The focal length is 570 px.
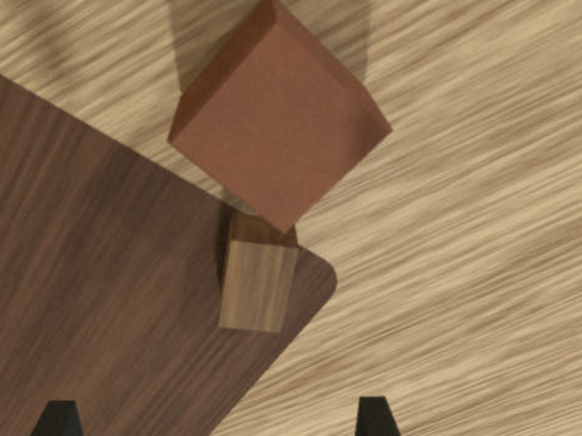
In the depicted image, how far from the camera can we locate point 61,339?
21.7cm

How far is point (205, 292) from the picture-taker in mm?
212

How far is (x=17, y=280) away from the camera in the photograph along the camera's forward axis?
20.4 centimetres

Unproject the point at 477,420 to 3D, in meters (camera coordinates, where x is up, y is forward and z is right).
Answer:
(-0.091, 0.256, 0.084)

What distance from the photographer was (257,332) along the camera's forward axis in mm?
223

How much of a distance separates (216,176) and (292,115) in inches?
0.97

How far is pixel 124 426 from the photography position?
0.243 meters

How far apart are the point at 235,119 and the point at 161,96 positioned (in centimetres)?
4.7

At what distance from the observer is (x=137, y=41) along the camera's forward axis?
16.8 centimetres

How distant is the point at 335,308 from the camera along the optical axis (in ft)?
0.722

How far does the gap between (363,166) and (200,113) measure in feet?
0.233

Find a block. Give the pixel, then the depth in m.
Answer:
(256, 274), 0.187 m

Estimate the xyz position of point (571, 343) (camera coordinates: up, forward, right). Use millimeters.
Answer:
(-52, 237, 115)

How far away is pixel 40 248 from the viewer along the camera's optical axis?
0.650ft
